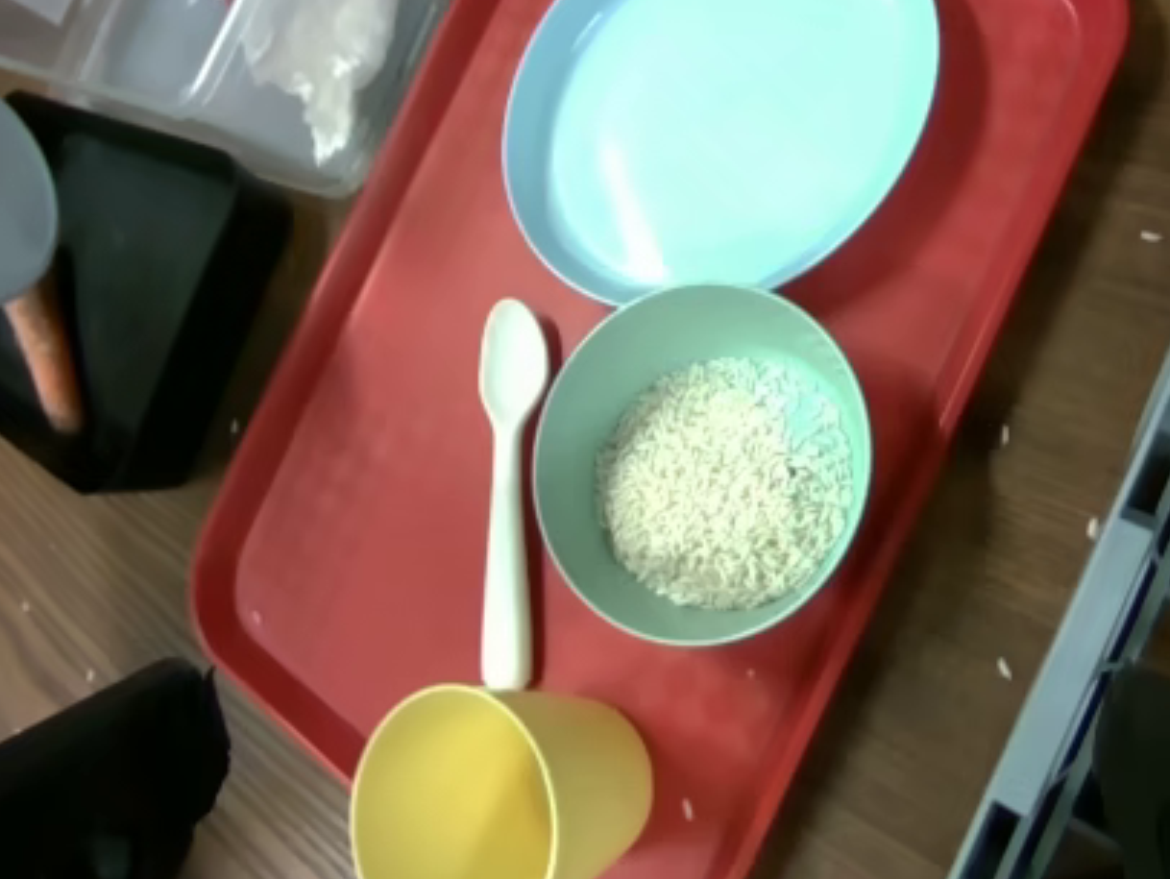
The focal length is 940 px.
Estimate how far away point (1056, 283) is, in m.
0.312
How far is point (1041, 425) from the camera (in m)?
0.304
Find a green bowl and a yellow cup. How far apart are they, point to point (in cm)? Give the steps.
Green bowl: at (678, 327), depth ≈ 33.4 cm
Yellow cup: at (499, 799), depth ≈ 32.6 cm
Offset across the image ≈ 17.7 cm
Depth offset = 33.4 - 32.6 = 0.8 cm
Straight-line distance = √(offset across the image² + depth offset²) = √(17.7² + 0.8²) = 17.7 cm
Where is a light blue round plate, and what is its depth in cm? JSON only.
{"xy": [730, 61], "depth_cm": 38.5}
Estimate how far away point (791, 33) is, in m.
0.374
